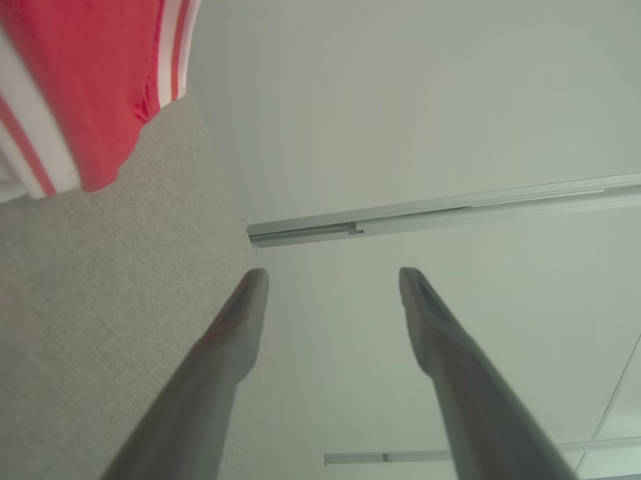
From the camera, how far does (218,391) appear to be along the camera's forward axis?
2.69 inches

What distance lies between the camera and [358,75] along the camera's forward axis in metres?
0.482

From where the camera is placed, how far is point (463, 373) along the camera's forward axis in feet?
0.203

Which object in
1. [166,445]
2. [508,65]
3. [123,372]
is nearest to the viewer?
[166,445]

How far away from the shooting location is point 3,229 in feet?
0.423

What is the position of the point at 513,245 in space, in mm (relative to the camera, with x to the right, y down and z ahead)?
(374, 11, 612)

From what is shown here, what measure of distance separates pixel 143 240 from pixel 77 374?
0.085 metres

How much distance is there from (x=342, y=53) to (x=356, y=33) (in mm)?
30

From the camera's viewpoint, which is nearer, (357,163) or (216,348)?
(216,348)

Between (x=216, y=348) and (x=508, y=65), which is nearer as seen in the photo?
(x=216, y=348)

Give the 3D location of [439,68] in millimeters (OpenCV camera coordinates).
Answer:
(170, -246, 467)

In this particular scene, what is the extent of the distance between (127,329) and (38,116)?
0.406 feet

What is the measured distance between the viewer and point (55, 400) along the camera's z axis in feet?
0.453

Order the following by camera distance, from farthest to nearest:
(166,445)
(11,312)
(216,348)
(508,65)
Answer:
(508,65)
(11,312)
(216,348)
(166,445)

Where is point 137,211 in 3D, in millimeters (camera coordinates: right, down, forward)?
(-112, -18, 208)

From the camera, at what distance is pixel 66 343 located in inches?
5.79

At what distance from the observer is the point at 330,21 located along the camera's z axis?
454mm

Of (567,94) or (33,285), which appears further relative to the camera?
(567,94)

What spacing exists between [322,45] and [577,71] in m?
0.370

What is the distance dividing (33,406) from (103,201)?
10.2 centimetres

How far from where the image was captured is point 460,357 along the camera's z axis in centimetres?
6.5

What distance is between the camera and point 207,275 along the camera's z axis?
0.934 feet

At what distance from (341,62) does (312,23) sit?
0.202 feet
